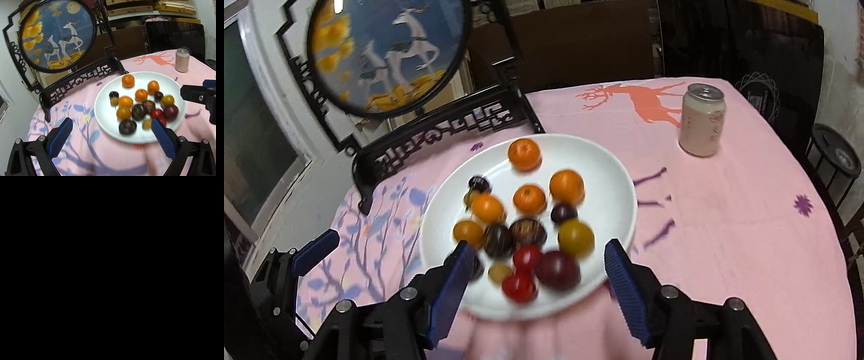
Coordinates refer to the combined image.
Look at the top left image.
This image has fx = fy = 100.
### How far is the round deer painting at column 57, row 35 from where the picture was taken?
28.1 centimeters

### How much deeper does the drink can at column 182, row 62 sit in the image than pixel column 75, row 141?
7.0 centimeters

### Looking at this photo, would you say pixel column 46, row 87 is nearer to the camera than pixel column 86, row 9?
nope

### For this image, determine the depth of the white plate at column 172, row 88.
25.4 centimeters

### Checking: how far is pixel column 165, row 54 from my camera right now?
48.0 centimeters

### The round deer painting at column 57, row 35 is how far from the drink can at column 182, row 62?
48.7 centimeters

### I want to know how far pixel column 59, row 20 is from the camera.
25.8 centimeters

